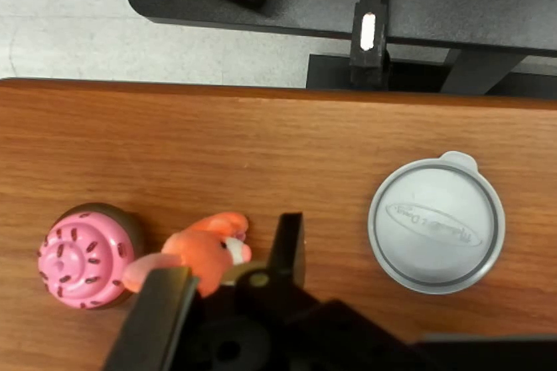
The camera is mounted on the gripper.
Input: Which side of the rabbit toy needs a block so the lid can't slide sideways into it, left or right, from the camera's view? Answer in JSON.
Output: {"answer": "right"}
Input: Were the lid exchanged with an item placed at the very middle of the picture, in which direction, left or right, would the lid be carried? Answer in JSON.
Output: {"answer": "left"}
